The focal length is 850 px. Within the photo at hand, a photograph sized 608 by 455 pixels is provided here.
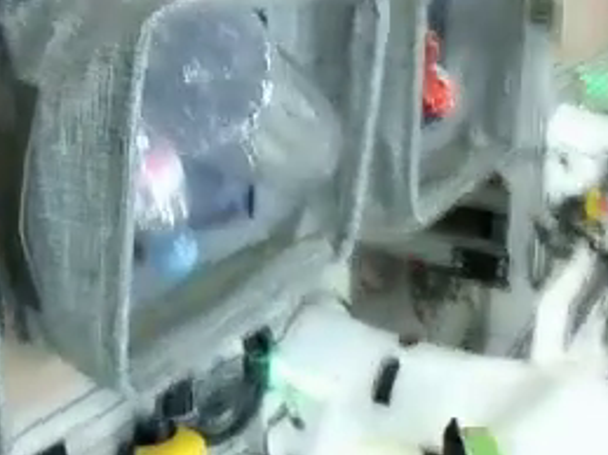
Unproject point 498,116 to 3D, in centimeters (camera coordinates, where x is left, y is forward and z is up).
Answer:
(-22.6, 96.1, 12.7)

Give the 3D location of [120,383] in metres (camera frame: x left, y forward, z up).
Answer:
(0.095, 0.434, -0.082)

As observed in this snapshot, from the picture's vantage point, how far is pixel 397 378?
0.948 meters

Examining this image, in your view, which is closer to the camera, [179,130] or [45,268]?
[45,268]

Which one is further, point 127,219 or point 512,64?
point 512,64

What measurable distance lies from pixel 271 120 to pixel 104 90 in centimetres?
27.9

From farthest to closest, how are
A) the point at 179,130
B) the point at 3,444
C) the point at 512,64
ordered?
the point at 512,64 > the point at 179,130 > the point at 3,444

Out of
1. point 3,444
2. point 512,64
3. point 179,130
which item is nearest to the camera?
point 3,444

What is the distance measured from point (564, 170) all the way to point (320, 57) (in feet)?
4.915

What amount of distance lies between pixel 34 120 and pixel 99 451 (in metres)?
0.489

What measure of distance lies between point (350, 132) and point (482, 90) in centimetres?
36.3

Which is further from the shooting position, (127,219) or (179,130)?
(179,130)

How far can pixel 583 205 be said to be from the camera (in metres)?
2.211

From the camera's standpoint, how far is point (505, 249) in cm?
206.0

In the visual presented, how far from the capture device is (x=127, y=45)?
1.218 ft

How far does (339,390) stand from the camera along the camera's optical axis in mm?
967

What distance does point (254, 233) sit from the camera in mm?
666

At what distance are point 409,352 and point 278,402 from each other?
16.6cm

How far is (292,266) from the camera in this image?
631 millimetres

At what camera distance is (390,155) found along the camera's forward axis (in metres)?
0.732

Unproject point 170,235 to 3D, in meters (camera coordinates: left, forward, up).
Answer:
(0.084, 0.532, -0.005)

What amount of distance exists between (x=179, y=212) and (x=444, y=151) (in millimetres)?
489

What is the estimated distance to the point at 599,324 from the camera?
259.5cm
